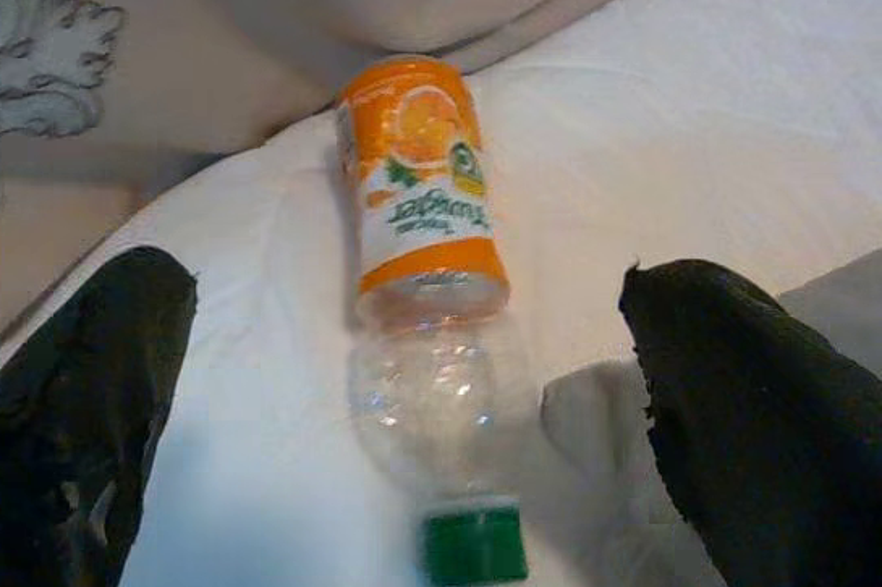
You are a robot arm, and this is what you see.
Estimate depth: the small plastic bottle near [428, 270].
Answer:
Close to 22.5 centimetres.
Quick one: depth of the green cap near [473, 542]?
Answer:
Depth: 20.6 centimetres.
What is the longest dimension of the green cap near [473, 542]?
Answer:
I make the green cap near [473, 542] about 3.2 centimetres.
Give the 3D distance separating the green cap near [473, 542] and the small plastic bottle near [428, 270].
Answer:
Straight line: 8.7 centimetres.
